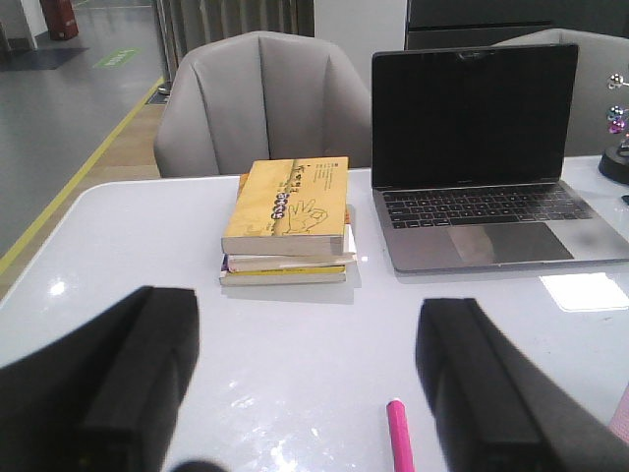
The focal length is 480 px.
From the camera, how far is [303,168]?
70.7 cm

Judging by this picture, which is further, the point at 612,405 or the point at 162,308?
the point at 612,405

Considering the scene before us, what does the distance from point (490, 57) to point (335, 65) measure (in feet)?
1.354

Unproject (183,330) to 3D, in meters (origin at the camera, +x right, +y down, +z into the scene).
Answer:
(-0.026, 0.023, 0.096)

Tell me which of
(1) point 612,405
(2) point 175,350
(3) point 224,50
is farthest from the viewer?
(3) point 224,50

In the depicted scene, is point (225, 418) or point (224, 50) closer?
point (225, 418)

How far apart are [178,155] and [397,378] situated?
69.3 cm

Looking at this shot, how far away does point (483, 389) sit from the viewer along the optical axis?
3.04 inches

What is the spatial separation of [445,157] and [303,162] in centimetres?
22.3

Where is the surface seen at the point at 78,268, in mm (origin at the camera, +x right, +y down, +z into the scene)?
(-308, 71, 630)

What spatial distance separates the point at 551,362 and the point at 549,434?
465 mm

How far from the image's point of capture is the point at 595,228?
0.649 m

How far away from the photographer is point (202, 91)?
1.029m

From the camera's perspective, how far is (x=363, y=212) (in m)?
0.723

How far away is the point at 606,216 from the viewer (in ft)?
2.262

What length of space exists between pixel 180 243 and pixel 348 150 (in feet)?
1.602

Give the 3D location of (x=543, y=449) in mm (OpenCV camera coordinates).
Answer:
(31, 32, 65)

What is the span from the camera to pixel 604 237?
0.631 metres

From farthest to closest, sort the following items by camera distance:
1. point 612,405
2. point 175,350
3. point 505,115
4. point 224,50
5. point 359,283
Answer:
point 224,50 → point 505,115 → point 359,283 → point 612,405 → point 175,350

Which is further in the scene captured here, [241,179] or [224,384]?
[241,179]

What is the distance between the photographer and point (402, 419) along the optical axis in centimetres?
40.6

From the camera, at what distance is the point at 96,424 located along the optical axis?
7.0 cm

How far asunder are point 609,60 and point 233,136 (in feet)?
2.603
